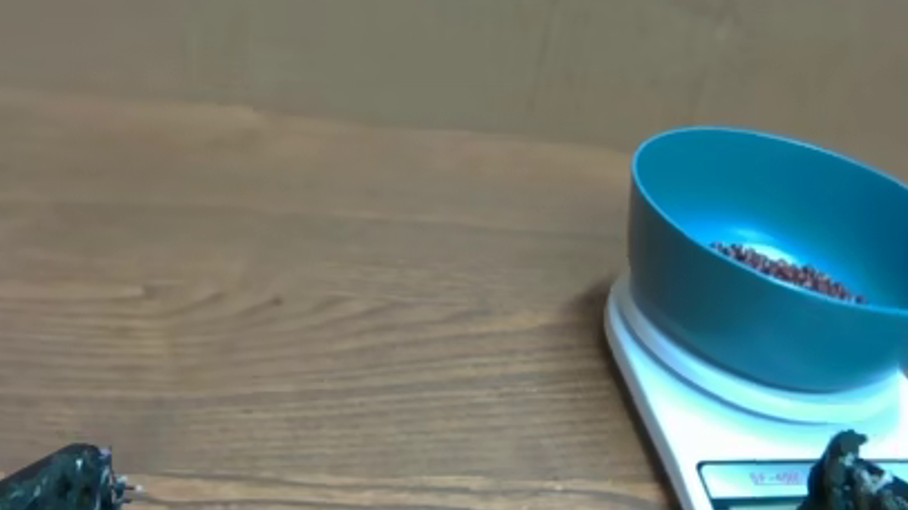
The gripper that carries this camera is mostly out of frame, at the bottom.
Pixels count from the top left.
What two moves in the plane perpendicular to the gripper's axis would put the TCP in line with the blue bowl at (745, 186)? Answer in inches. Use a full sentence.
It's 6.3 in to the right and 3.6 in down in the gripper's frame.
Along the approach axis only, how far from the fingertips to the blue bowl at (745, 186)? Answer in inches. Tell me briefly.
About 12.7 in along the axis.
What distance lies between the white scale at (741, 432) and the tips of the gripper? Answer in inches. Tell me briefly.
It's 10.4 in.
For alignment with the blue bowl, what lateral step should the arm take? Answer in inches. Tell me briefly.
It's 6.3 in to the right.
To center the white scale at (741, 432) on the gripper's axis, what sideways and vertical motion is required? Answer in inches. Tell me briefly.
Shift 4.7 in to the right and 5.9 in down.
